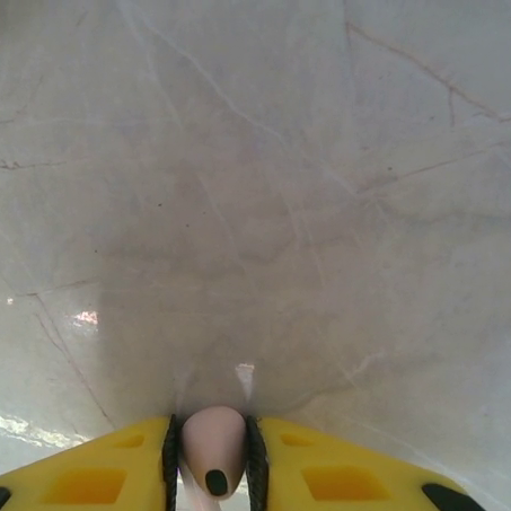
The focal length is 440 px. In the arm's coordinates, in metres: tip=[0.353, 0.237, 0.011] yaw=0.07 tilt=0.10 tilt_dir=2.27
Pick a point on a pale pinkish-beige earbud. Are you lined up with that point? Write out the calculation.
Pale pinkish-beige earbud: at (213, 450)
Spot straight below the gripper: (212, 439)
Offset right in the picture ≈ 0.000 m
Offset up in the picture ≈ 0.005 m (as if seen from straight overhead; perspective puts the point's pixel below the landing spot)
Picture right, in the arm's axes = (cos(yaw), sin(yaw)) = (cos(0.07), sin(0.07)) = (0.998, 0.070)
Picture up, in the arm's axes = (-sin(yaw), cos(yaw)) = (-0.070, 0.998)
Move = offset right × picture right + offset up × picture up = 0.000 × (0.998, 0.070) + 0.005 × (-0.070, 0.998) = (0.000, 0.005) m
Goal = tip + move = (0.353, 0.237) + (0.000, 0.005) = (0.353, 0.242) m
Length of the move = √(0.000² + 0.005²) = 0.005 m
Lined up (within 0.02 m)? 0.005 < 0.02, so yes
